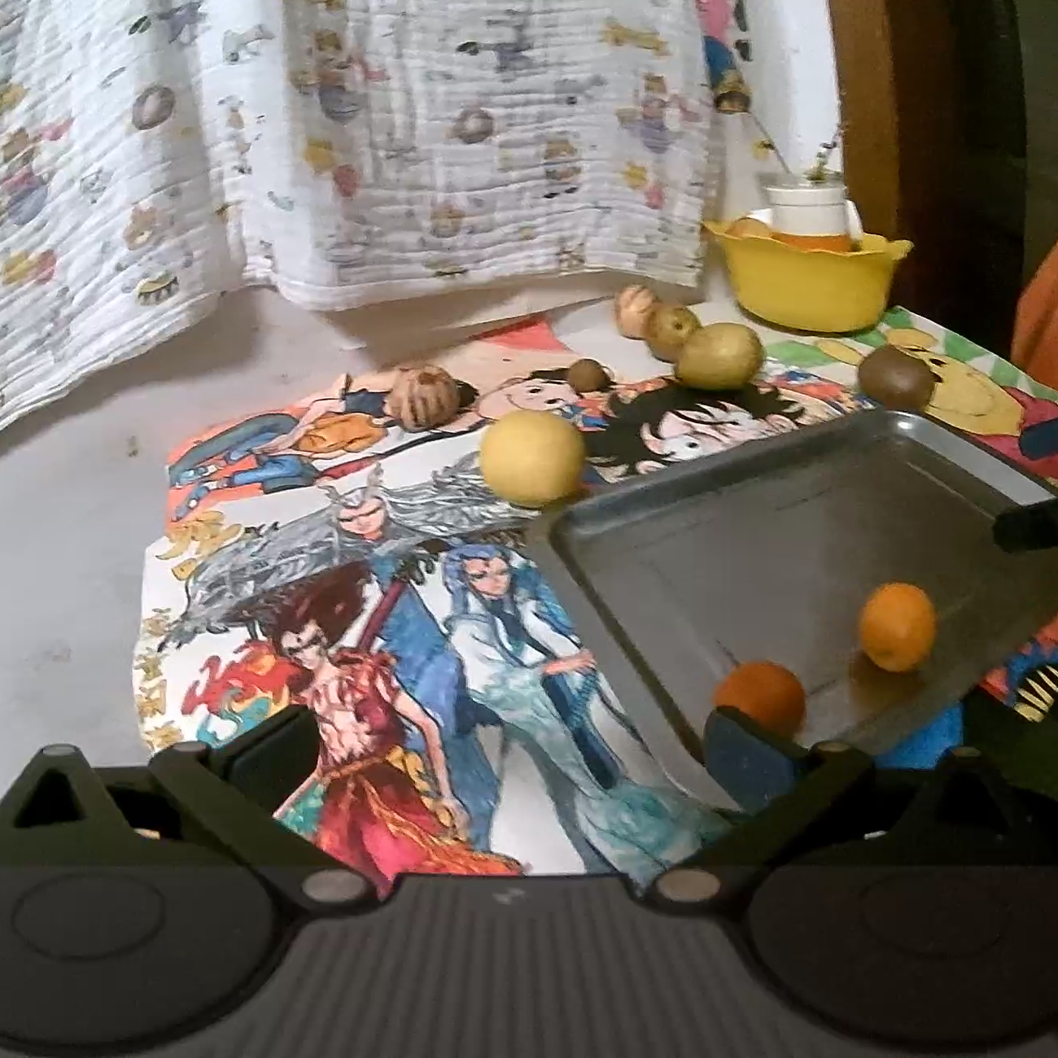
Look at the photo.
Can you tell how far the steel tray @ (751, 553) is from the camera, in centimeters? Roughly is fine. 29 cm
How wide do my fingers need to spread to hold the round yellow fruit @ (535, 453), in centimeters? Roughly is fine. 6 cm
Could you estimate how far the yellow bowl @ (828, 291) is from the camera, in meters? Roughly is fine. 0.47 m
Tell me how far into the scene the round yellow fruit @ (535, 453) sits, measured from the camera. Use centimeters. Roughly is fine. 32 cm
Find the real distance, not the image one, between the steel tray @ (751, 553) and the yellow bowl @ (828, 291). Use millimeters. 355 mm
